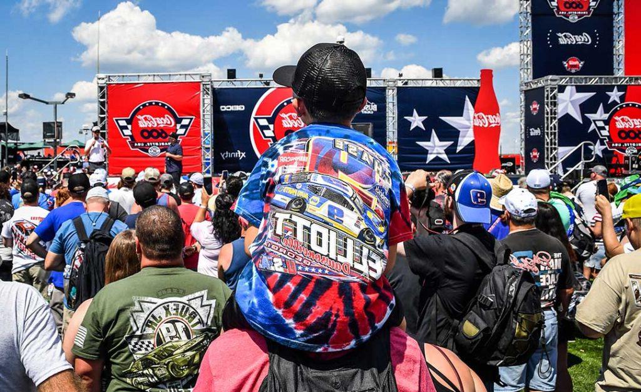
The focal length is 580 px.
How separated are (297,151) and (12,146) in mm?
51141

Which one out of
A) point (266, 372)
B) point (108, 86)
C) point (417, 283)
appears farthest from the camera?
point (108, 86)

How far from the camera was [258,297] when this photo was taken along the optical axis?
1.68m

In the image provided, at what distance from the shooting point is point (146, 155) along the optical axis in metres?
19.1

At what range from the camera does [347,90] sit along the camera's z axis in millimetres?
1904

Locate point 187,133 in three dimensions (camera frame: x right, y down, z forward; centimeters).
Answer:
(-435, -204, 1906)

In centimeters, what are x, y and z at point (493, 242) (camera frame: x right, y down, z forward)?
(104, 28, 350)

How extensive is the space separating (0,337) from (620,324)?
2945 mm

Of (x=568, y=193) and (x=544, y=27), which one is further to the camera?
(x=544, y=27)

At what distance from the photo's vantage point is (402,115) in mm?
19891

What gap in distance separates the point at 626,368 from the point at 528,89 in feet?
66.4

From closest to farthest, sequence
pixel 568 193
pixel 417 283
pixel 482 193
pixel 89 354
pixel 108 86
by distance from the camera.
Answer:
pixel 89 354 < pixel 482 193 < pixel 417 283 < pixel 568 193 < pixel 108 86

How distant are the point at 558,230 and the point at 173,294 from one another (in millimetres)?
3608

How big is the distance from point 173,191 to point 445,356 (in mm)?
7845

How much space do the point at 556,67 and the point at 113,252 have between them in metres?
22.0

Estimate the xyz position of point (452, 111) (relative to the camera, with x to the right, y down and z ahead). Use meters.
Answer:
(4.56, -2.93, 20.14)

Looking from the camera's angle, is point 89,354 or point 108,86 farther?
point 108,86

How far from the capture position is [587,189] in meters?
9.11

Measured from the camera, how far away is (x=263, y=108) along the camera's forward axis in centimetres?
1939

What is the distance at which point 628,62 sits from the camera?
76.3ft

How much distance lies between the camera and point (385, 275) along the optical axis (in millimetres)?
1852

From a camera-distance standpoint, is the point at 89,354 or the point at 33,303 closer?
the point at 33,303

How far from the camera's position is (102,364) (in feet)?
9.47
